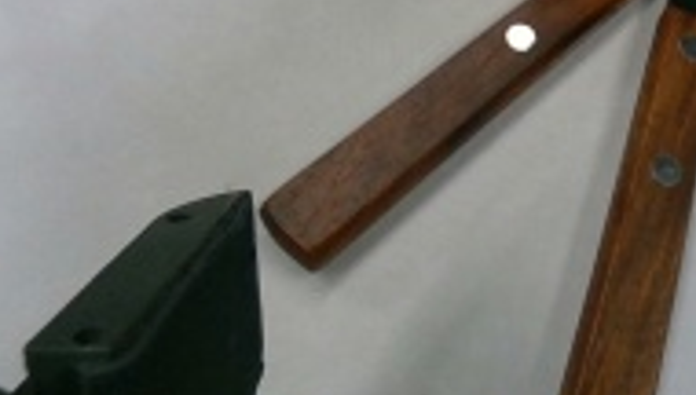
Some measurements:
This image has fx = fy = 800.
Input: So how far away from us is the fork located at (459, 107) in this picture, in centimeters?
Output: 15.3 cm
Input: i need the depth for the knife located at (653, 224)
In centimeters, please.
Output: 14.0 cm
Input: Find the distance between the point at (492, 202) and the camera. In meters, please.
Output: 0.156 m
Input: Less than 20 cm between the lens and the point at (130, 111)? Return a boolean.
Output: true
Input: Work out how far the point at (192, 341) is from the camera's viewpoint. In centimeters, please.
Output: 8.0 cm
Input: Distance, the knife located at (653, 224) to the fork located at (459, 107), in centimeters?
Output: 4.3 cm
